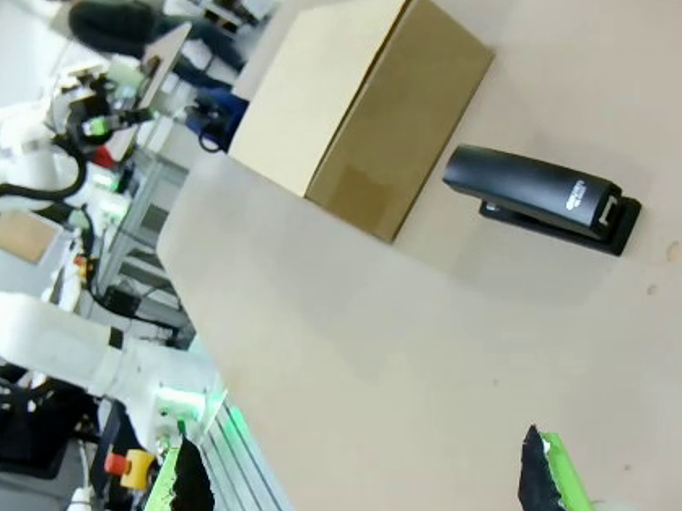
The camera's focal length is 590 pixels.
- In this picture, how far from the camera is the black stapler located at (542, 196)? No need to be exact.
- 0.3 metres
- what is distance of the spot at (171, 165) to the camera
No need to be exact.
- 2.4 metres
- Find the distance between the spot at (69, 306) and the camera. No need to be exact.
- 2.3 metres
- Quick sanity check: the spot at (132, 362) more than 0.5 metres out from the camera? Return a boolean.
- true
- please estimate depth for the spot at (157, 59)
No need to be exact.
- 2.3 metres
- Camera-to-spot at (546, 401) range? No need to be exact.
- 0.3 metres
